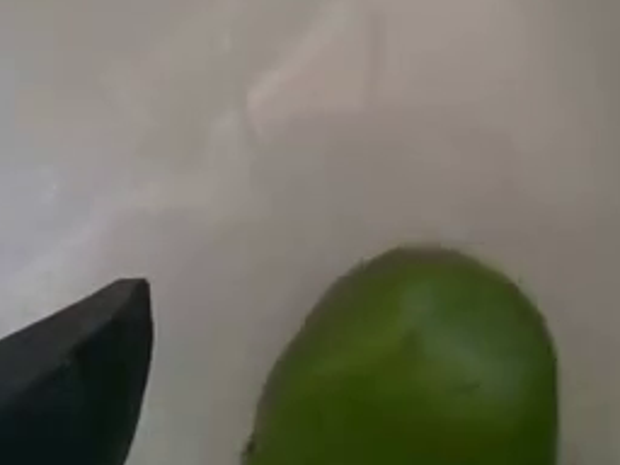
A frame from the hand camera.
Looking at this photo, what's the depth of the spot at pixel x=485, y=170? 0.148 m
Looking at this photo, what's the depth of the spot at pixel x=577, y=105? 0.145 m
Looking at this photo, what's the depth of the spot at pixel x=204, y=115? 0.152 m
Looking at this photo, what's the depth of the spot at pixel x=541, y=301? 0.149 m
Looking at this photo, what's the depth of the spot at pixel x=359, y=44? 0.149 m
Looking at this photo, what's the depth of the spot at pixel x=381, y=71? 0.149 m
